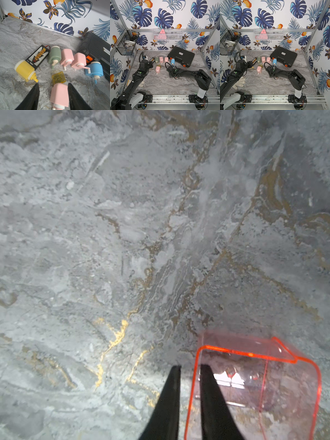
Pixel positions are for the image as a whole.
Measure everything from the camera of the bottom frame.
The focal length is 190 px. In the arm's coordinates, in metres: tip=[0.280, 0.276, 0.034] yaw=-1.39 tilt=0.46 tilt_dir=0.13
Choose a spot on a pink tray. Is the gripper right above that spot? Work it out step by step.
Pink tray: at (256, 384)
Going straight down, the gripper lands at: (192, 355)
Offset right in the image: about 0.042 m
Offset up in the image: about -0.019 m
Image right, in the arm's axes = (cos(yaw), sin(yaw)) = (cos(-1.39), sin(-1.39)) = (0.180, -0.984)
Image up, in the arm's axes = (-sin(yaw), cos(yaw)) = (0.984, 0.180)
Move = offset right * image right + offset up * image up = 0.042 * (0.180, -0.984) + (-0.019) * (0.984, 0.180) = (-0.011, -0.045) m
Target = tip + move = (0.280, 0.276) + (-0.011, -0.045) = (0.269, 0.231) m
Distance to move = sqrt((-0.011)^2 + (-0.045)^2) = 0.046 m
Lined up (within 0.02 m)? 0.046 >= 0.02, so no
